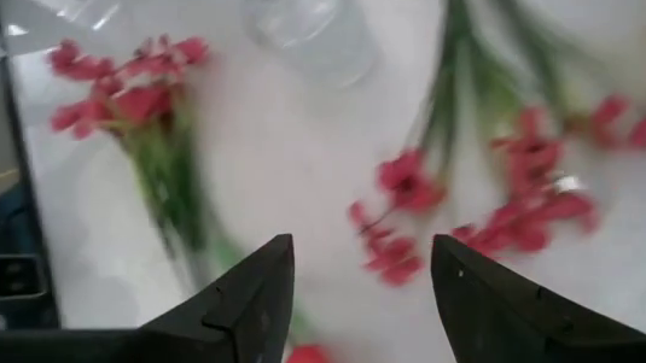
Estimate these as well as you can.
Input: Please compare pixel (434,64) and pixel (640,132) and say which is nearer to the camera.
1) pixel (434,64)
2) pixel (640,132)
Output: 2) pixel (640,132)
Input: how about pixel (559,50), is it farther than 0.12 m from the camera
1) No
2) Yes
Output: 2) Yes
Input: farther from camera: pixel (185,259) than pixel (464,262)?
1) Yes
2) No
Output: 1) Yes
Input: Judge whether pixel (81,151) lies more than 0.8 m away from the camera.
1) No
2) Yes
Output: 1) No
